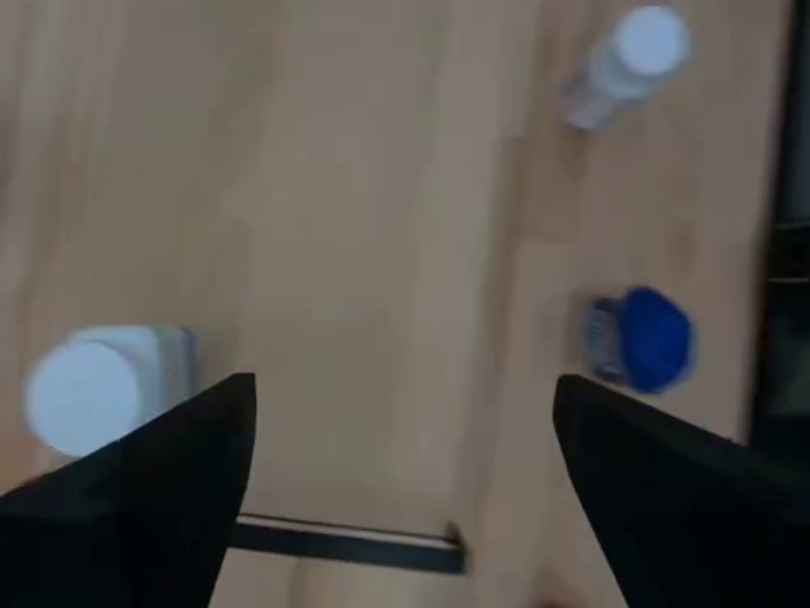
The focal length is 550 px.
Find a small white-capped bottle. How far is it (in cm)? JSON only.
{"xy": [638, 56], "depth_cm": 34.1}
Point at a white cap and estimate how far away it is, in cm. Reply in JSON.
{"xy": [86, 396], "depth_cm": 18.0}
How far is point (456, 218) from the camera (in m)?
0.274
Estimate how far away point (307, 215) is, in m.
0.270
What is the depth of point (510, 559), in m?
0.419
